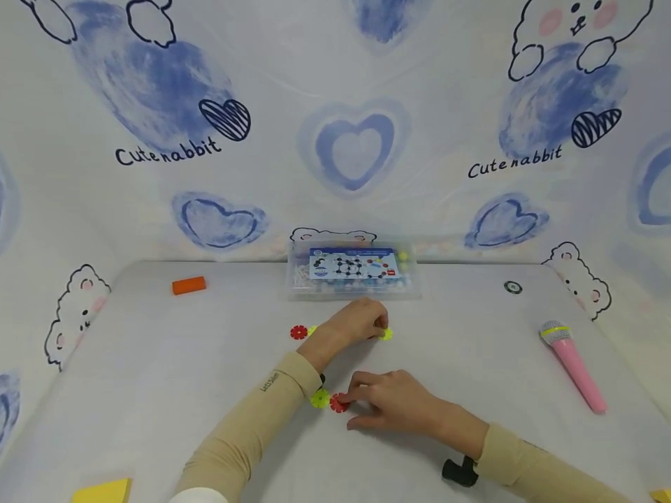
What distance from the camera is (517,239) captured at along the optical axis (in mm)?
766

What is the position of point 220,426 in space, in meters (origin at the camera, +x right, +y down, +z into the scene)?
(-0.133, 0.225, 0.381)

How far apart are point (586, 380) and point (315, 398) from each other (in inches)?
18.31

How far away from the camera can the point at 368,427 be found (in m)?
0.471

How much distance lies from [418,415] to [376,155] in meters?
0.436

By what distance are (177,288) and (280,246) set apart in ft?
0.752

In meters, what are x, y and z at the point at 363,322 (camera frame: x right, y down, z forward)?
(0.046, 0.130, 0.530)

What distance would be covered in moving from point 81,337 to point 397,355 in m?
0.567

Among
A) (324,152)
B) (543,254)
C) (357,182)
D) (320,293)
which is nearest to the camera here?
(324,152)

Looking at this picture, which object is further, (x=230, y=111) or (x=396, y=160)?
(x=396, y=160)

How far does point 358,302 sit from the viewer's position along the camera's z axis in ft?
1.836

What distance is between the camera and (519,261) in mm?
803

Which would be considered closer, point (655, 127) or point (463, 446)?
point (463, 446)

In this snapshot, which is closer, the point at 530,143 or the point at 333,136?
the point at 333,136

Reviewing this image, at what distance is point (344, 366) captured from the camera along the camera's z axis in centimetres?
56.1

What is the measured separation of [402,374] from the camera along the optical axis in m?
0.488

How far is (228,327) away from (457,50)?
0.628 m

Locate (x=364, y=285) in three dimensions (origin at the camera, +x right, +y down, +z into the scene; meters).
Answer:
(0.063, 0.081, 0.683)

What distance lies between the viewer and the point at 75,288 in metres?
0.586

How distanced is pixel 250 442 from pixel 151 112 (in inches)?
19.27

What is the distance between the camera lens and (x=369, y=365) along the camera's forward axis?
22.64 inches

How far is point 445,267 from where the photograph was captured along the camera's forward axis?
754mm

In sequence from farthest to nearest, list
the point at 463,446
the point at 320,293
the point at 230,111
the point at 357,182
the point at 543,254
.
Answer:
the point at 543,254 → the point at 320,293 → the point at 357,182 → the point at 230,111 → the point at 463,446
